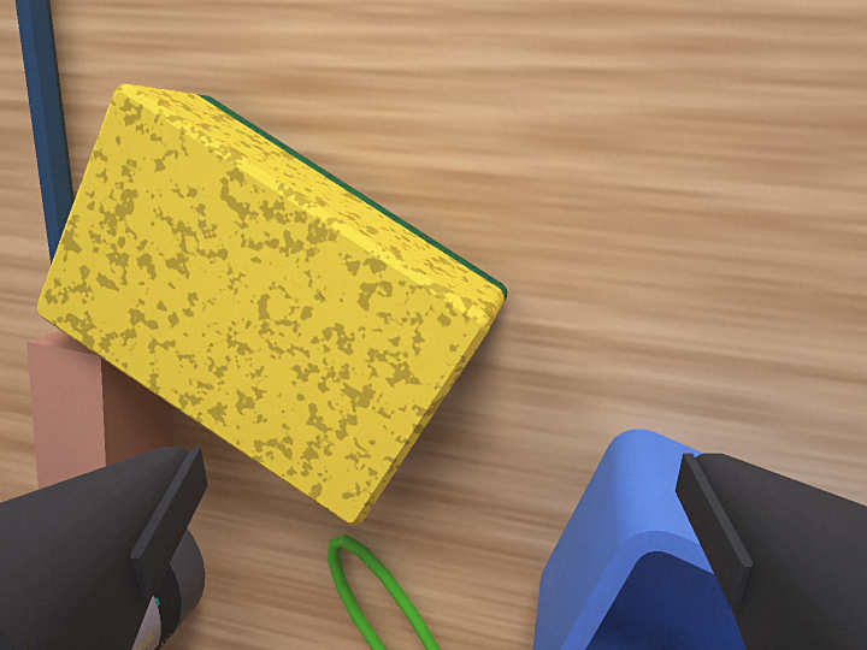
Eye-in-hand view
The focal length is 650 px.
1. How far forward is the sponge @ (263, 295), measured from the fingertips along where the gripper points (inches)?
2.4 inches
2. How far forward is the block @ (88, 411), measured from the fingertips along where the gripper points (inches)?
2.8 inches
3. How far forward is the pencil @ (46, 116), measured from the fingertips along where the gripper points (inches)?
4.6 inches
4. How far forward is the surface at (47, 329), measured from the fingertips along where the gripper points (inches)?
4.5 inches
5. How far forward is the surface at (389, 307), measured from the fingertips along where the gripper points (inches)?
2.2 inches
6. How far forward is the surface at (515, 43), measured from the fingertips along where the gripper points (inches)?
3.9 inches
